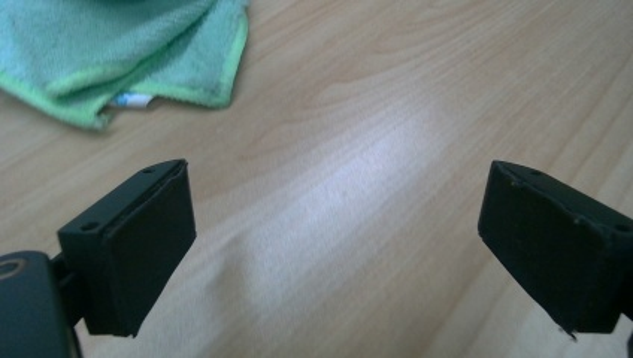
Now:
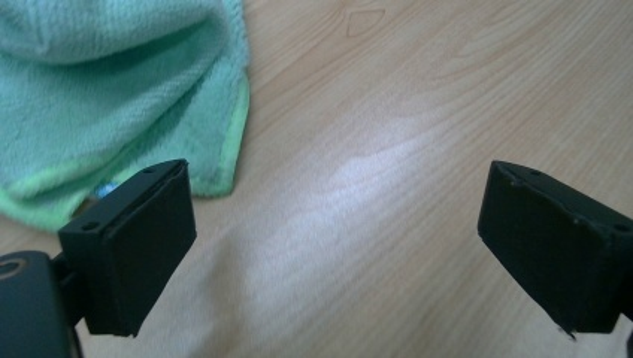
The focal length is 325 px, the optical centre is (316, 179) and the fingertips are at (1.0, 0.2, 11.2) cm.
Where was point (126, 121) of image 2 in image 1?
[143, 38]
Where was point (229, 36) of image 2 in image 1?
out of view
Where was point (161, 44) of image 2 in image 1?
out of view
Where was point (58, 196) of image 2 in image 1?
[86, 97]
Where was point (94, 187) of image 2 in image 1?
[115, 93]
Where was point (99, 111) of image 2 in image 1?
[121, 28]
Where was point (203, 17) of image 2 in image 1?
out of view
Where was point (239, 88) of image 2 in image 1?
[239, 22]
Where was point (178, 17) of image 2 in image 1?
out of view
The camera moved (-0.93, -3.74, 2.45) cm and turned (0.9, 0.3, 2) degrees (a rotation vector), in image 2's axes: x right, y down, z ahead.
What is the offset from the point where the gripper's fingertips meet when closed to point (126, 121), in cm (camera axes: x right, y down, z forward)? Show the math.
Match in image 1: (143, 38)
Lens distortion: small
Corrected for the turn = (143, 38) rotated by (-0.9, -0.3, -2) degrees = (137, 50)
Disparity in y = 50 − 121 = -71 px
Pixels from centre = 50 − 179 = -129 px
Depth = (focal length × move down − pixels from centre × move ahead) ÷ disparity = (325 × (-3.74) − (-129) × 2.45) ÷ (-71) = (-1215.5 − (-316.05)) ÷ (-71) = -899.45 ÷ (-71) = 12.7 cm
Right of the camera = (x − centre x) × depth ÷ focal length = (126 − 316) × 12.7 ÷ 325 = -7.4 cm
Down from the camera = (y − centre y) × depth ÷ focal length = (121 − 179) × 12.7 ÷ 325 = -2.3 cm
Offset = (right, down, depth) − fingertips = (-7.4, -2.3, 12.7) − (1.0, 0.2, 11.2) = (-8.4, -2.5, 1.5) cm
Between the fingers? no
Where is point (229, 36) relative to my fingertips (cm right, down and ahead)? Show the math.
Match in image 1: out of view, so can't triangulate
Depth ≈ 15.1 cm
Right of the camera = (x − centre x) × depth ÷ focal length = (229 − 316) × 15.1 ÷ 325 = -4.0 cm
Down from the camera = (y − centre y) × depth ÷ focal length = (36 − 179) × 15.1 ÷ 325 = -6.6 cm
Offset = (right, down, depth) − fingertips = (-4.0, -6.6, 15.1) − (1.0, 0.2, 11.2) = (-5.0, -6.8, 3.9) cm
Between the fingers? no
